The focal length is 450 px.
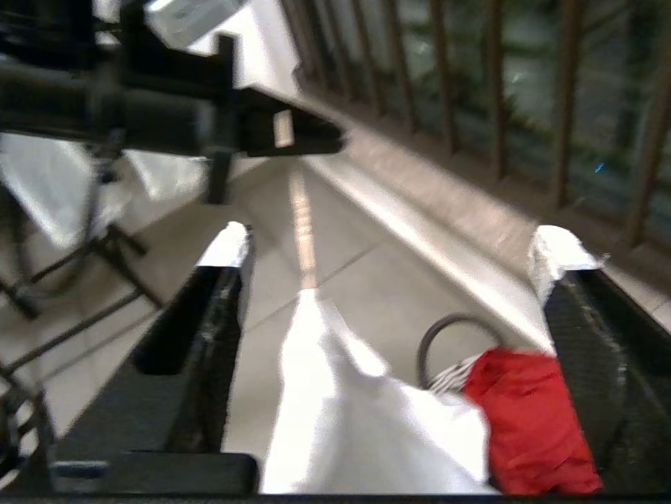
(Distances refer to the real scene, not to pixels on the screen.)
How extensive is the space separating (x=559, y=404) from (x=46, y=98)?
0.52 m

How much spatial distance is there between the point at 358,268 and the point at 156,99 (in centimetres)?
94.7

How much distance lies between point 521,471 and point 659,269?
346 millimetres

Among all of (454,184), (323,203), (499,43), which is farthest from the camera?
(323,203)

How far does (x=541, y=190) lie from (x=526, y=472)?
1.573ft

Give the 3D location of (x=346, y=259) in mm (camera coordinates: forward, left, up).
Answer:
(1213, -29, -19)

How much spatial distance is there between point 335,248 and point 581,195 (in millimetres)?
679

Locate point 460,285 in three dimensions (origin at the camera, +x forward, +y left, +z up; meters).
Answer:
(1.000, -0.279, -0.075)

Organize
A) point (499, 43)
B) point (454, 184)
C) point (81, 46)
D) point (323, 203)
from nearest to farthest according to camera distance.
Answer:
point (81, 46)
point (499, 43)
point (454, 184)
point (323, 203)

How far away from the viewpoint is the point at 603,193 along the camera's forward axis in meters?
0.67

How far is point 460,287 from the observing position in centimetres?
100.2

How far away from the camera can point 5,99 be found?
0.23 m

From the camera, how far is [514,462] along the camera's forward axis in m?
0.46

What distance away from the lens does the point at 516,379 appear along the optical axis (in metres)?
0.51

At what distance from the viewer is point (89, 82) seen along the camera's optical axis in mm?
241

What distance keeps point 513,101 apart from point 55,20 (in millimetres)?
658

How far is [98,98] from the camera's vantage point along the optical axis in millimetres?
243

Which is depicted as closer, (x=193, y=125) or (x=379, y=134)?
(x=193, y=125)

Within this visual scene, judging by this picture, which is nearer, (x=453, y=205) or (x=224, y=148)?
(x=224, y=148)

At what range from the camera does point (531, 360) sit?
0.52 m

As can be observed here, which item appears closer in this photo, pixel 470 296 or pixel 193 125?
pixel 193 125

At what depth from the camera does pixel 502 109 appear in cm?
72.2

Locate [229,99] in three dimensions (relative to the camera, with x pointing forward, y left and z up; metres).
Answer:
(0.271, 0.063, 0.091)
